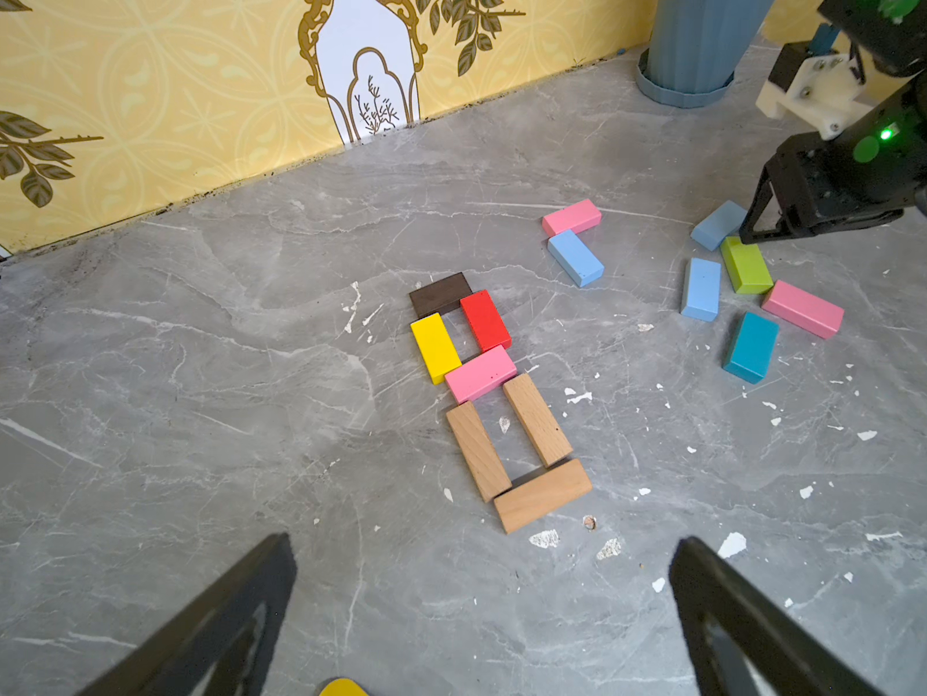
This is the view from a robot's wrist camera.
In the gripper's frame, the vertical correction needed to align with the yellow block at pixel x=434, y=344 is 3 inches down.
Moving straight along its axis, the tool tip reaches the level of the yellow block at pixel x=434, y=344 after 10 inches.
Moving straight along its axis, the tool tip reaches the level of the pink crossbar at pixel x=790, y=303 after 11 inches.
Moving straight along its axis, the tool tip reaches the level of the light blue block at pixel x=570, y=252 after 13 inches.
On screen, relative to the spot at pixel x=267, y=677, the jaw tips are higher.
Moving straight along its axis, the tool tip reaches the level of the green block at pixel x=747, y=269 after 12 inches.
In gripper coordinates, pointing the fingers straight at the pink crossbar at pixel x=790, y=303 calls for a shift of 12 inches right and 2 inches down.
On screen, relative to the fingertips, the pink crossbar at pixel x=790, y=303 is higher.
